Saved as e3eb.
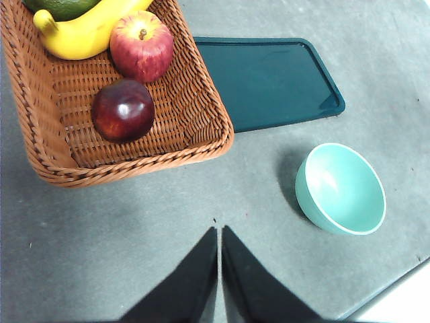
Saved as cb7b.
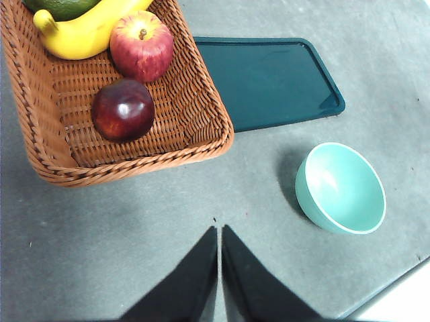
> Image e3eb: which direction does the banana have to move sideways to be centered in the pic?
right
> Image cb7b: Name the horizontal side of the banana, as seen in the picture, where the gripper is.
right
